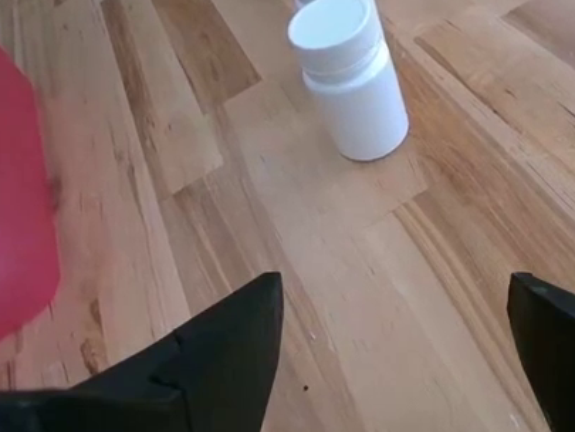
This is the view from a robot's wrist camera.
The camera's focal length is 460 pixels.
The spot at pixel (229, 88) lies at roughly 30.0 cm from the camera.
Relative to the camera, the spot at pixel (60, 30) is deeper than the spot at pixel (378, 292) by 25.3 cm.
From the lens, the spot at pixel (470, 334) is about 16.1 cm away.
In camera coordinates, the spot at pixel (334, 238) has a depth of 20.8 cm.
